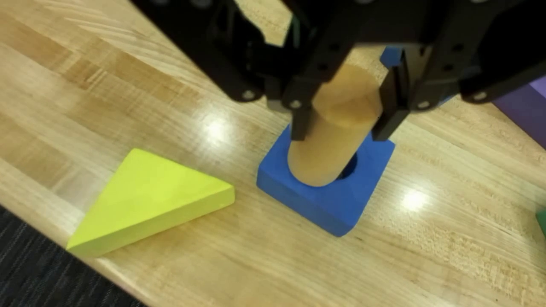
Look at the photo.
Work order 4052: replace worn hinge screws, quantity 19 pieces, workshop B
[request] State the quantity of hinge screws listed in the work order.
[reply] 19 pieces
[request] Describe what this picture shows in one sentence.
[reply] A black gripper holds a tan cylinder over a blue block with a hole in it, on a light wooden surface with a yellow-green triangular block nearby.
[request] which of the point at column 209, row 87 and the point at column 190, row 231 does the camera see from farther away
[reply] the point at column 209, row 87
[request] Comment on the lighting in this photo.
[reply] The scene is brightly lit, with glossy reflections on the wooden surface.
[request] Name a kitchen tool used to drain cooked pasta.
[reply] A colander
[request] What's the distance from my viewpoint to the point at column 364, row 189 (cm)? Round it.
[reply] 21 centimetres
